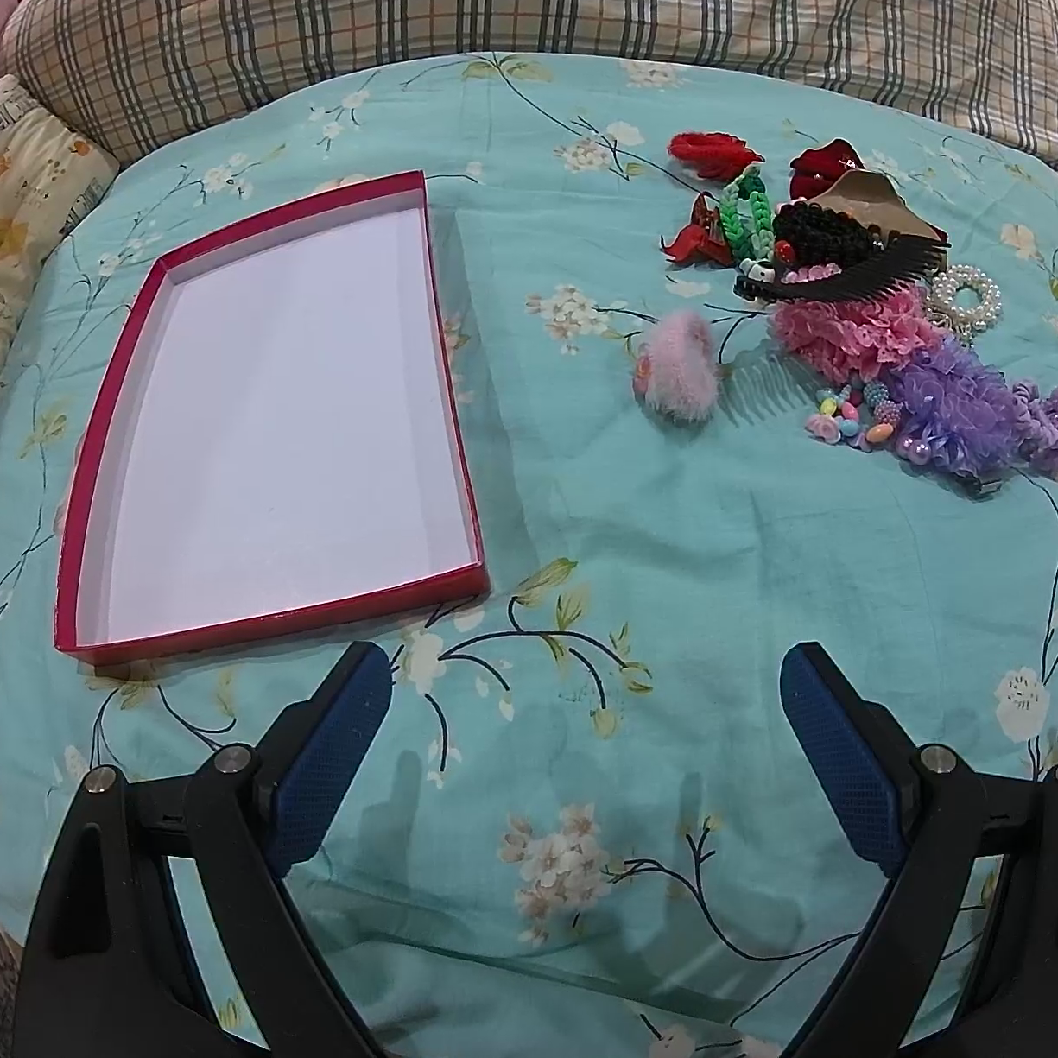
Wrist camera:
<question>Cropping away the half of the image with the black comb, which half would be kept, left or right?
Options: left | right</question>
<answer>left</answer>
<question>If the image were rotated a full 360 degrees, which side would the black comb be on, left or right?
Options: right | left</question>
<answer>right</answer>
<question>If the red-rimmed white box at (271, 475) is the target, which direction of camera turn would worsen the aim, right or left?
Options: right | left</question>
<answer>right</answer>
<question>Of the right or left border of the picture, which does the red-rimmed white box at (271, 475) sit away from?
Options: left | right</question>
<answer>right</answer>
